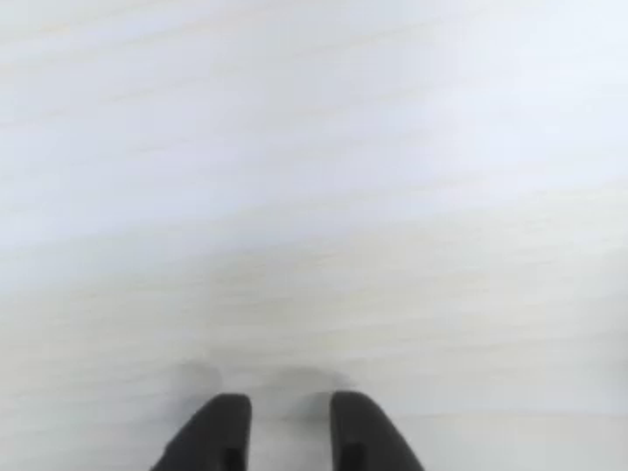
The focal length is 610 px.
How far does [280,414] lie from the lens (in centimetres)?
12.9

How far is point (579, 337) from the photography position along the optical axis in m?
0.13

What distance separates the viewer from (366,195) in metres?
0.12

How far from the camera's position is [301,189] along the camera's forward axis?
12.5 centimetres

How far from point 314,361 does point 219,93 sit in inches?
2.31

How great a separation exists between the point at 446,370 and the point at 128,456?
0.07 metres

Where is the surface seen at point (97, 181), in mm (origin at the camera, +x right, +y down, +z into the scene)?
(-46, -12, 125)

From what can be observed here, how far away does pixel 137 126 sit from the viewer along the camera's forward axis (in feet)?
0.41

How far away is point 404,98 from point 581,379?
64mm

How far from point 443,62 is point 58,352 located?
0.10 m

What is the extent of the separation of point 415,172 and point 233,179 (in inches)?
1.43

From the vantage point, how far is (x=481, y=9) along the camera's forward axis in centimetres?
12.4

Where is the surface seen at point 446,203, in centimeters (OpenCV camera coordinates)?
(2.6, -0.6, 12.5)

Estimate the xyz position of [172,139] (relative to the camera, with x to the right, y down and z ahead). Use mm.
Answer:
(-30, -20, 124)

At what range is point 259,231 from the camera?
0.12 m

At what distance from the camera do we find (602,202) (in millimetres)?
126

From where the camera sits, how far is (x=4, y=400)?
126 mm

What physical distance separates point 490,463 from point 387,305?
3.7 cm
